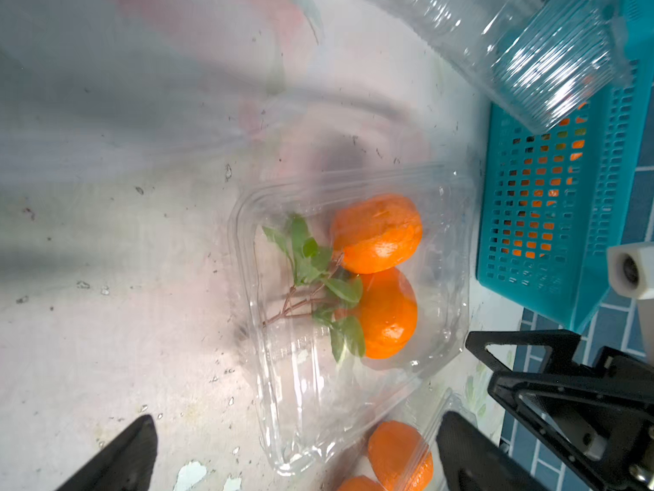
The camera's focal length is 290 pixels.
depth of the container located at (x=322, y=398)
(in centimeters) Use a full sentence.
The distance between the lens and the container located at (x=322, y=398) is 24.0 centimetres.

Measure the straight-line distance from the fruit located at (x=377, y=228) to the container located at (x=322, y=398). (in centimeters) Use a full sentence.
Going straight from the fruit located at (x=377, y=228) to the container located at (x=322, y=398) covers 13.8 centimetres.

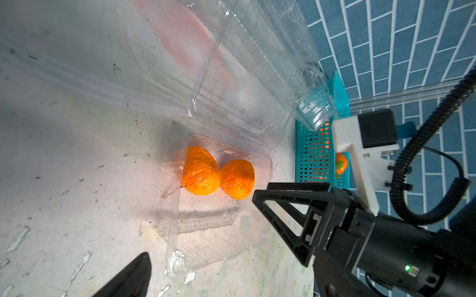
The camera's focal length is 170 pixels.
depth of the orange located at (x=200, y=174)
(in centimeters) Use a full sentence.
The distance between the lens and the orange located at (x=200, y=174) is 18.1 centimetres.

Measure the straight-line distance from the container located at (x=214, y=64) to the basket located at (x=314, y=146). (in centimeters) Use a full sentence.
Going straight from the container located at (x=214, y=64) to the basket located at (x=314, y=146) covers 33.0 centimetres.

